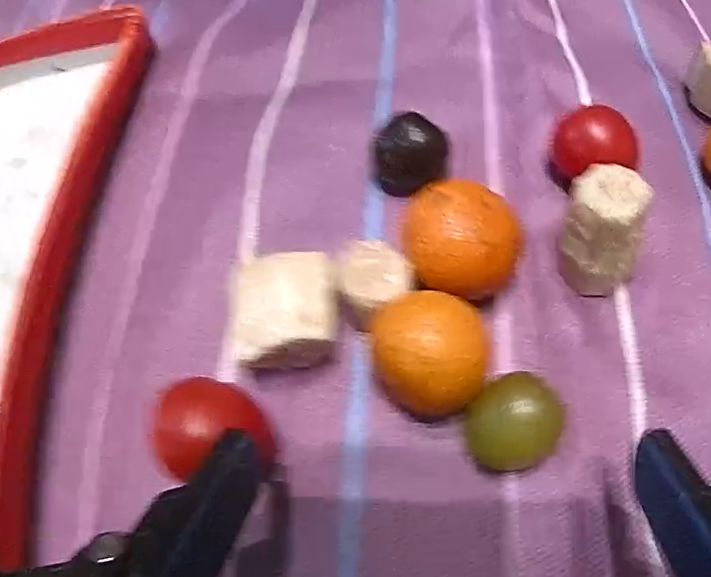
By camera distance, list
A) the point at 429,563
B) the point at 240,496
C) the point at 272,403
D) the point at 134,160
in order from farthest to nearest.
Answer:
the point at 134,160
the point at 272,403
the point at 429,563
the point at 240,496

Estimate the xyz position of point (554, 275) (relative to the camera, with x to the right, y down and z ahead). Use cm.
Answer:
(6.3, -0.4, 16.4)

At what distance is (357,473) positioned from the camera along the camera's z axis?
0.145 metres

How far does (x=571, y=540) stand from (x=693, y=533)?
58mm

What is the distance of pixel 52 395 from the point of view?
0.165 metres

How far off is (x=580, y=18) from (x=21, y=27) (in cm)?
34.1

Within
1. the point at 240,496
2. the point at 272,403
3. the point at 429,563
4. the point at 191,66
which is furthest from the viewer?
the point at 191,66

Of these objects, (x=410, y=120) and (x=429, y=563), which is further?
(x=410, y=120)

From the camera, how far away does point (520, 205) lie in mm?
178

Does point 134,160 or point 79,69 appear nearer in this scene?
point 134,160

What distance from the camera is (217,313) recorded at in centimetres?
17.2

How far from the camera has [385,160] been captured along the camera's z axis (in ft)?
0.585

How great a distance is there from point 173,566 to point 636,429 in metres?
0.128

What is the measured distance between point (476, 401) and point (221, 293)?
90 millimetres

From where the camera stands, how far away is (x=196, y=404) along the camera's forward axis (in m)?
0.133

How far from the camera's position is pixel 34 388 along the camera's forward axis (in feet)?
0.509

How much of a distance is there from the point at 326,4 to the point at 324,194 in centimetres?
12.1

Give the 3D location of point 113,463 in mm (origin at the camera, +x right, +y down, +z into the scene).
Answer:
(-79, 54, 153)

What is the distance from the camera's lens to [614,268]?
0.150 metres

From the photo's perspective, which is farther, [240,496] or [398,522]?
[398,522]

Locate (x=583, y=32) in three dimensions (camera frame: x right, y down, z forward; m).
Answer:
(0.105, -0.124, 0.220)

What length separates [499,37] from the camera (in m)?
0.221

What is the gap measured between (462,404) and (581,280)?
58 millimetres
